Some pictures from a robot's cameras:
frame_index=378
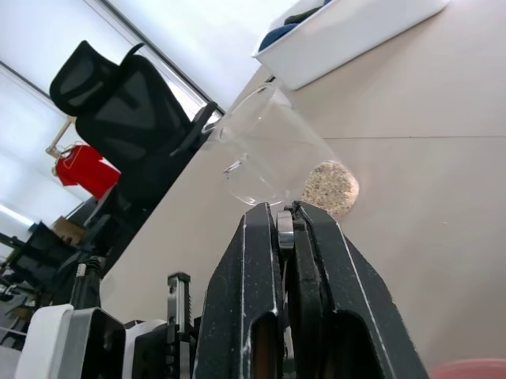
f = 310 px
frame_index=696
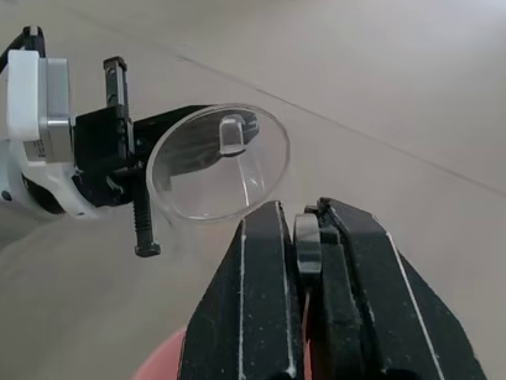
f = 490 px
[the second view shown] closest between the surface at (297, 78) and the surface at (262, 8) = The surface at (297, 78)
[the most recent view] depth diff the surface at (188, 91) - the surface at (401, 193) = 5 in
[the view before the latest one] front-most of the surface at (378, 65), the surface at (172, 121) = The surface at (378, 65)
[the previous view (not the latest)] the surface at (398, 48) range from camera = 15 in
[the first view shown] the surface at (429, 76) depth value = 12 in
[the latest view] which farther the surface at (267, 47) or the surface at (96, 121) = The surface at (267, 47)
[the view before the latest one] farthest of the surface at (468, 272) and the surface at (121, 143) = The surface at (121, 143)
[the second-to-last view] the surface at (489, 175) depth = 8 in
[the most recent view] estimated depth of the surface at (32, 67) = 9 in
